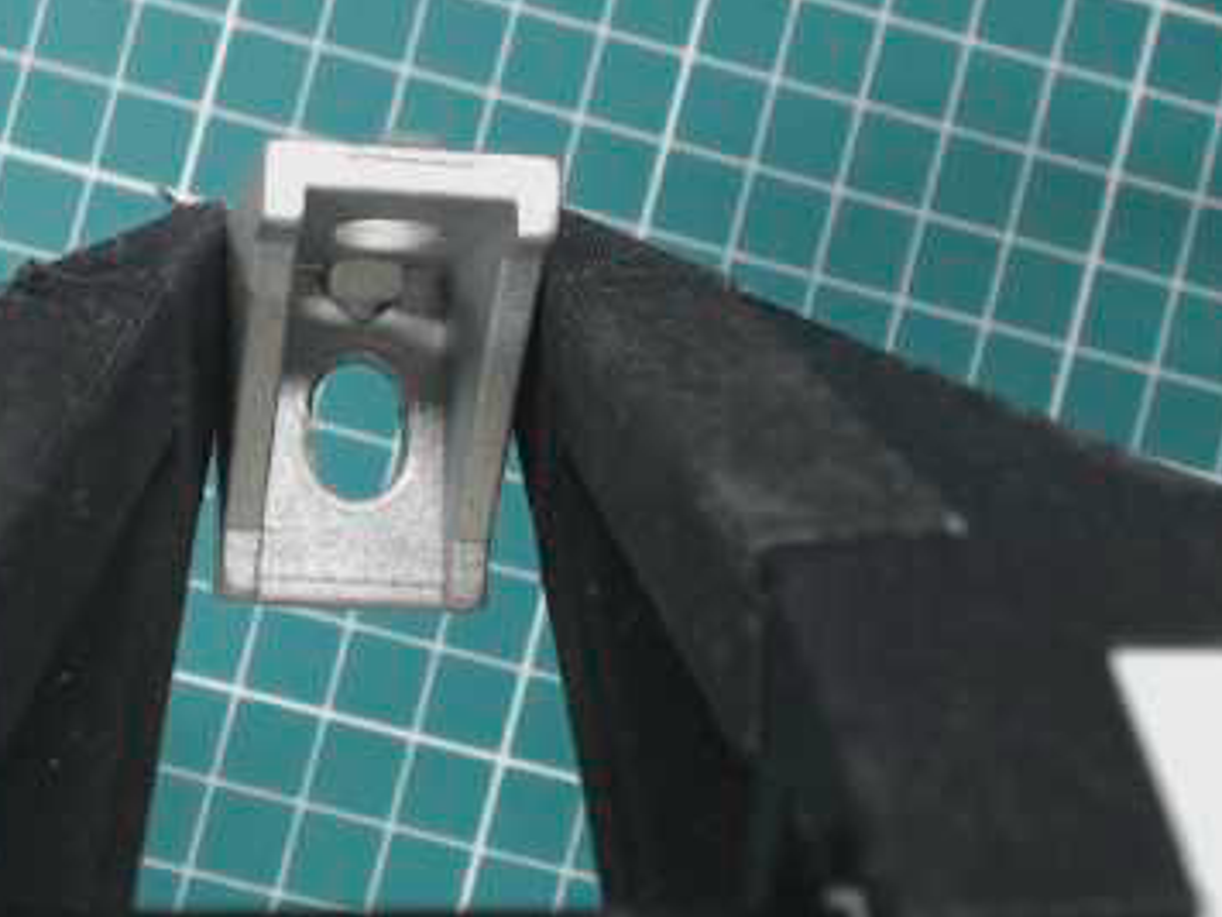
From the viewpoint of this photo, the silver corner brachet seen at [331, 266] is 15 cm away.
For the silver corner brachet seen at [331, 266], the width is 2 cm.
